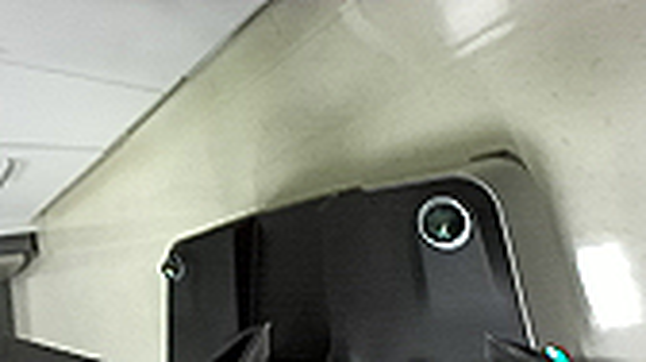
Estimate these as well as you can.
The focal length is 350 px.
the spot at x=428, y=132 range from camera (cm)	65.9
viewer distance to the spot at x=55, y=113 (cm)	105.8
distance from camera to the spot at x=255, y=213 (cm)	66.2
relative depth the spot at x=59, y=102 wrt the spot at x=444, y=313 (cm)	64.5
